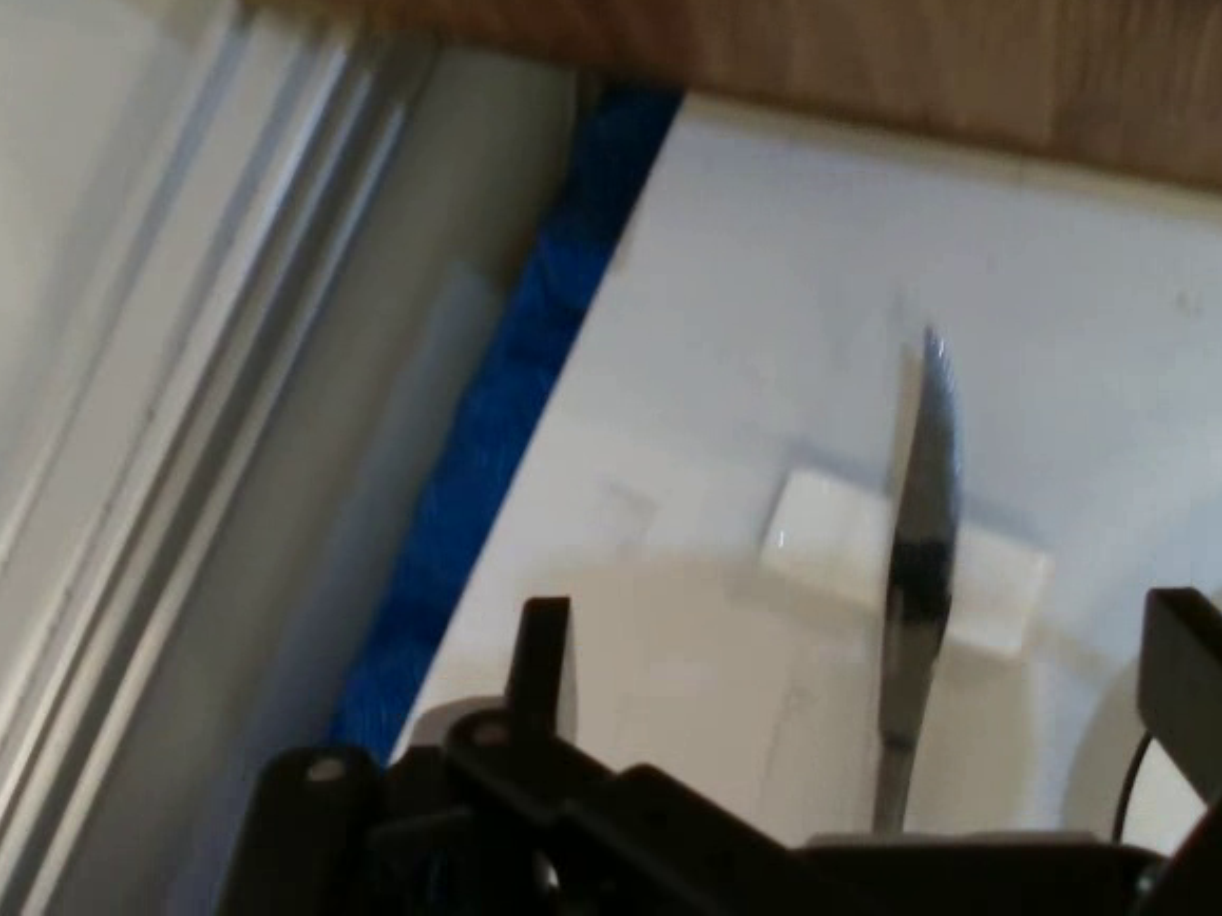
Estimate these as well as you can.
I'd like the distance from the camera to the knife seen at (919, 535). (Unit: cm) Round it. 36
